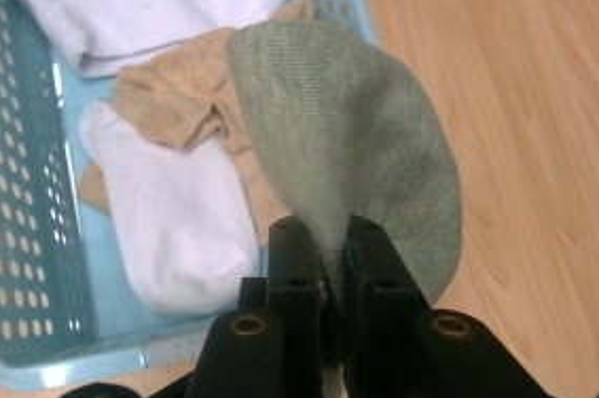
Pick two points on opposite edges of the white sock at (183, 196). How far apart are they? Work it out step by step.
Actual size ~ 7.6 cm
Endpoints: (115, 220), (238, 178)
Size in the image = sqrt((238 - 115)**2 + (220 - 178)**2) = 130 px
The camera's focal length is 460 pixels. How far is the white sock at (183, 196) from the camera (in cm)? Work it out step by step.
Distance = focal length * actual size / size in the image = 460 * 7.6 / 130 = 26.9 cm
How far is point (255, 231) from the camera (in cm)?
28.0
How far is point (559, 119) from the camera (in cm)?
34.9
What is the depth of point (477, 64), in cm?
34.7
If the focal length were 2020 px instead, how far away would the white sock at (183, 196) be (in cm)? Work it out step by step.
Distance = focal length * actual size / size in the image = 2020 * 7.6 / 130 = 118.1 cm
